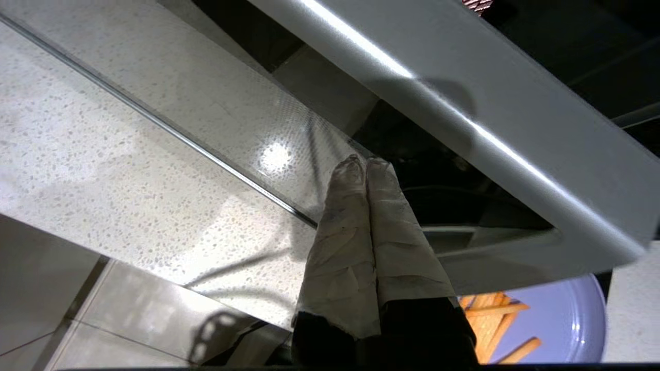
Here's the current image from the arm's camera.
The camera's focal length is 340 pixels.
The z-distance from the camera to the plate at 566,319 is 40.7 cm.
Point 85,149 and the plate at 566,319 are 57.1 cm apart.
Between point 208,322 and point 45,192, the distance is 94.0 cm.
